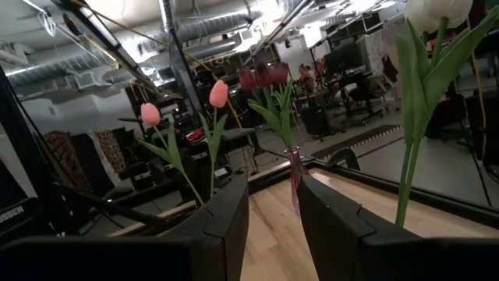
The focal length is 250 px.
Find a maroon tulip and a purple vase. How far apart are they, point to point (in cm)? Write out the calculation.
Maroon tulip: at (246, 76), depth ≈ 49.1 cm
Purple vase: at (295, 161), depth ≈ 52.8 cm
Offset in the image plane ≈ 19.3 cm
Depth offset = 52.8 - 49.1 = 3.7 cm
Distance = sqrt(offset in the image plane^2 + depth offset^2) = sqrt(19.3^2 + 3.7^2) = 19.7 cm
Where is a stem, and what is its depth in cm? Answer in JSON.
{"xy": [444, 22], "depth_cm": 20.9}
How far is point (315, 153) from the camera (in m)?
3.800
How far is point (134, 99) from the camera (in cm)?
498.7
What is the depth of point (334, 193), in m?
0.085
